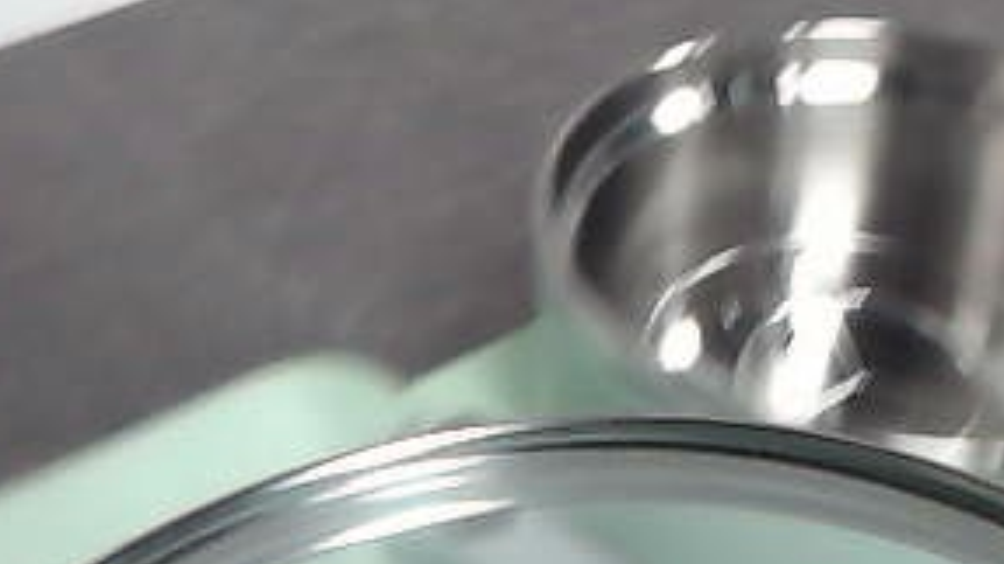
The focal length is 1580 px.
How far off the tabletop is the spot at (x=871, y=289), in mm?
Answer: 80 mm
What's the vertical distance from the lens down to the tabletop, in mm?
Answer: 364 mm
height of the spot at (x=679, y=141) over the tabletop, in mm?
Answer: 126 mm
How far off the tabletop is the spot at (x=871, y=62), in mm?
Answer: 135 mm
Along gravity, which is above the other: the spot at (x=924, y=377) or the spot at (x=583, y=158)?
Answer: the spot at (x=583, y=158)
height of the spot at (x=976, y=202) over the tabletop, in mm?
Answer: 106 mm
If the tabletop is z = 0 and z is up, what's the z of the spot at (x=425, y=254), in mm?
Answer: 0 mm
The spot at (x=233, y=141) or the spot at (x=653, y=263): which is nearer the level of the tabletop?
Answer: the spot at (x=233, y=141)
